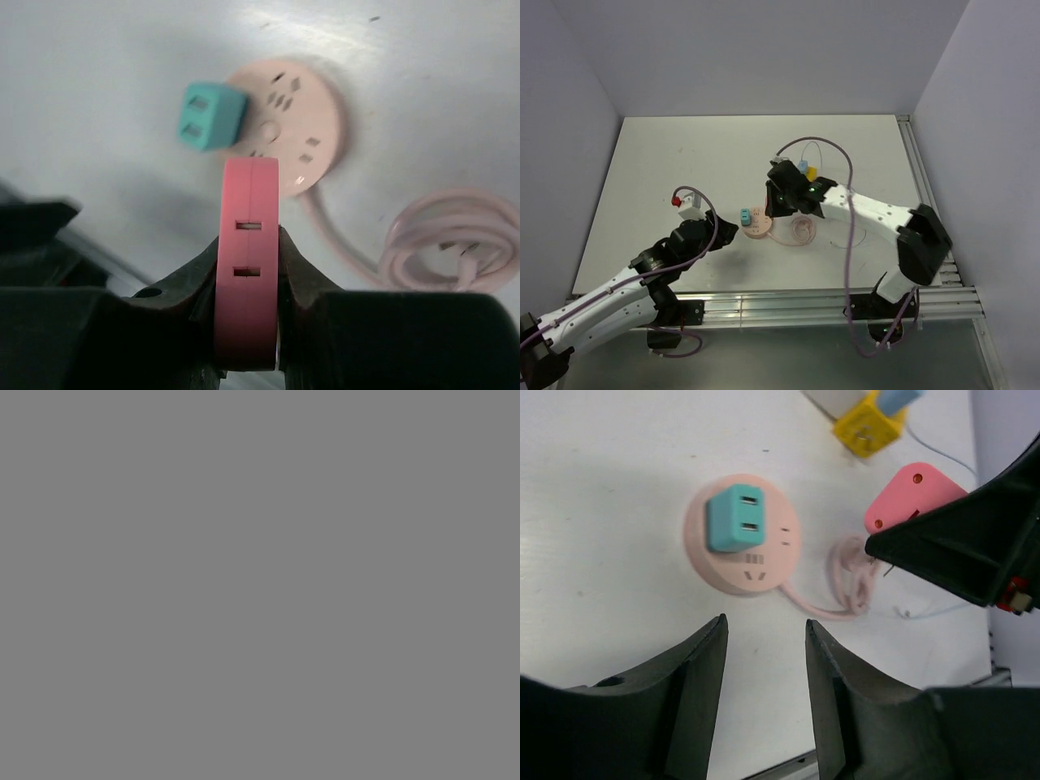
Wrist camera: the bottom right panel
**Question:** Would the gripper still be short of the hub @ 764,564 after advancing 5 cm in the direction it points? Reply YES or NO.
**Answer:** YES

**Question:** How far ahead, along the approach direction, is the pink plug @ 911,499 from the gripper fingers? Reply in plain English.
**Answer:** Along the gripper's pointing direction, the pink plug @ 911,499 lies ahead of the fingertips by 9.0 cm.

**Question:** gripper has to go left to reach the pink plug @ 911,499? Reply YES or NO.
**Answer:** NO

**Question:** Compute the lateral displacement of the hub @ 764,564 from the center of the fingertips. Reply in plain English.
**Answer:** The lateral offset of the hub @ 764,564 from the gripper fingertips is 0.8 cm to the left.

